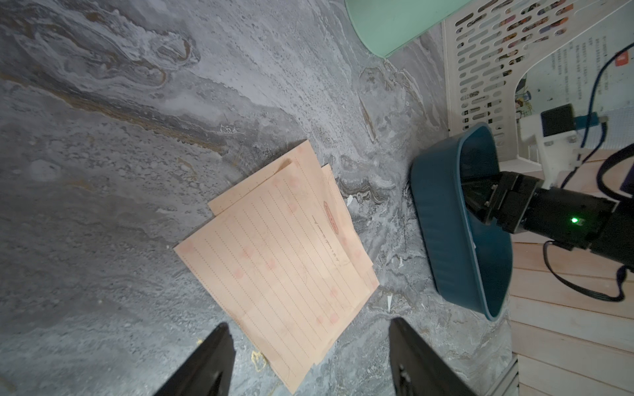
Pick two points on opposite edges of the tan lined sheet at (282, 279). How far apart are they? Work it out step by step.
Actual span ≈ 10.8 cm
Edges: (234, 319), (336, 236)
Span in pixels = √((336 - 234)² + (319 - 236)²) = 132 px
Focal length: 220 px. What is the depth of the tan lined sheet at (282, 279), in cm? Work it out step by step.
Distance from the camera = focal length × actual span / span in pixels = 220 × 10.8 / 132 = 18.0 cm
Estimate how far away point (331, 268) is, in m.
0.212
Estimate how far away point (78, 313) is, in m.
0.114
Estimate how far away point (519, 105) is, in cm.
34.1
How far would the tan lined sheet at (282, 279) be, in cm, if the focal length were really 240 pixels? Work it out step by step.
Distance from the camera = focal length × actual span / span in pixels = 240 × 10.8 / 132 = 19.6 cm
